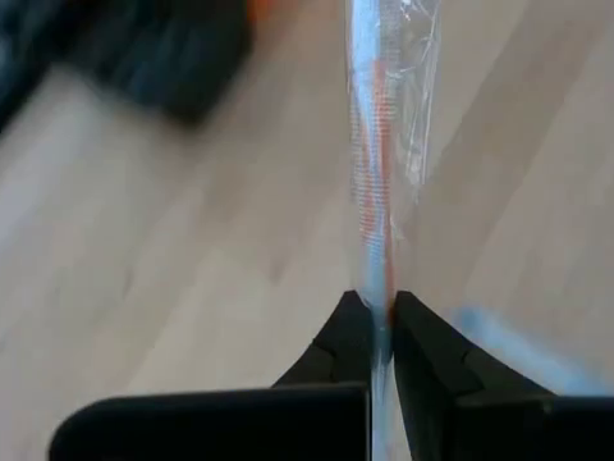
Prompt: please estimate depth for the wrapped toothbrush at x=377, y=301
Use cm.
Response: It's roughly 9.6cm from the lens.

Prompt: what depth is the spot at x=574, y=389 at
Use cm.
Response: Estimated at 19.2cm.

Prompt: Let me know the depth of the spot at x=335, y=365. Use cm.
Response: It's 6.7cm away.

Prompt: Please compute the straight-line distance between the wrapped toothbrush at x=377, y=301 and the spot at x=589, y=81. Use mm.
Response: About 229mm apart.

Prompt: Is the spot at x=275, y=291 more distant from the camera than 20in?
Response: No.

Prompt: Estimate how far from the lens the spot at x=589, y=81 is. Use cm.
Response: About 23.2cm from the camera.

